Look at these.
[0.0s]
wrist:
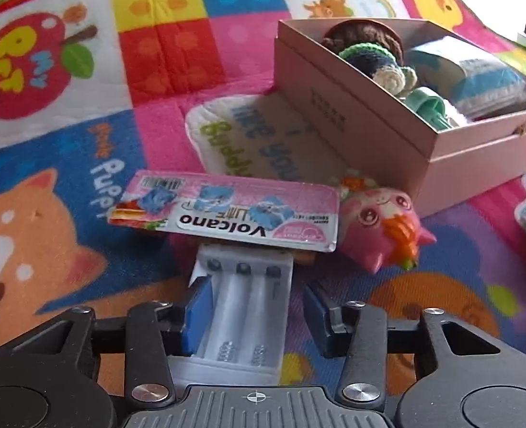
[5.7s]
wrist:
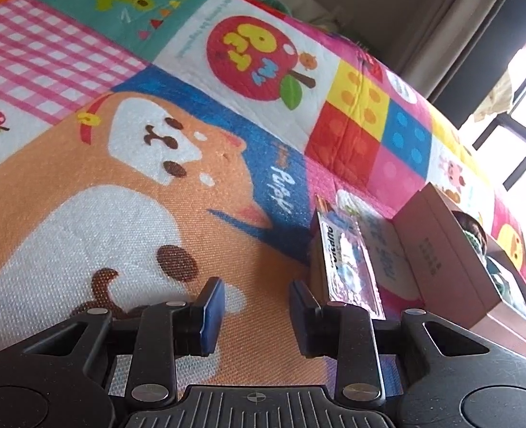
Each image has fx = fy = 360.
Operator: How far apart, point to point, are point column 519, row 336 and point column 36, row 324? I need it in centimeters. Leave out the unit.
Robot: 35.6
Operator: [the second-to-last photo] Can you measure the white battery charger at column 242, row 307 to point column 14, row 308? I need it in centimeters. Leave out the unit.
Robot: 12.9
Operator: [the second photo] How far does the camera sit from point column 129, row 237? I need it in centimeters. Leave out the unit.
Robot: 16.3
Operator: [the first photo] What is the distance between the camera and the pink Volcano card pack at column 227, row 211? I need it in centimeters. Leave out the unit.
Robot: 18.3
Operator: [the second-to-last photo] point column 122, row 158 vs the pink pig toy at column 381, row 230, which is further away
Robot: point column 122, row 158
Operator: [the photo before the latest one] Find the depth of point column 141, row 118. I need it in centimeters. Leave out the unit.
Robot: 28.9
